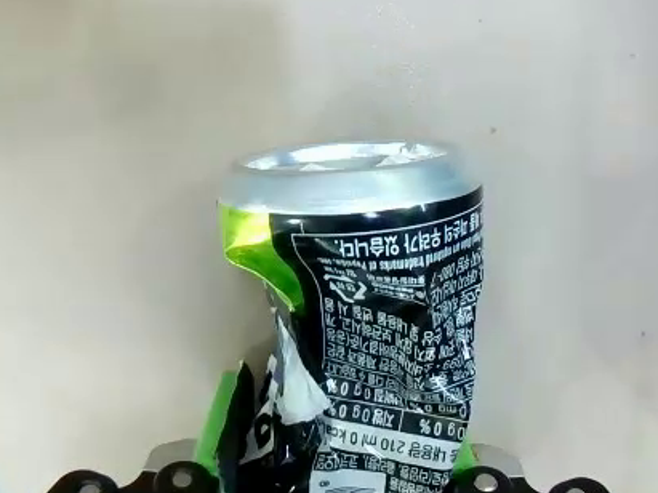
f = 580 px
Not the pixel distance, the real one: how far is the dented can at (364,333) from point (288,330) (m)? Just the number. 0.014
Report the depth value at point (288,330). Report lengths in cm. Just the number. 10.3
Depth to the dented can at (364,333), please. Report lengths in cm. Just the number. 9.9
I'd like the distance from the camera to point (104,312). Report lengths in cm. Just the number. 15.0
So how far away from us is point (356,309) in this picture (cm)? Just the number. 9.8
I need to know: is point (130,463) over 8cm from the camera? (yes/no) Yes.
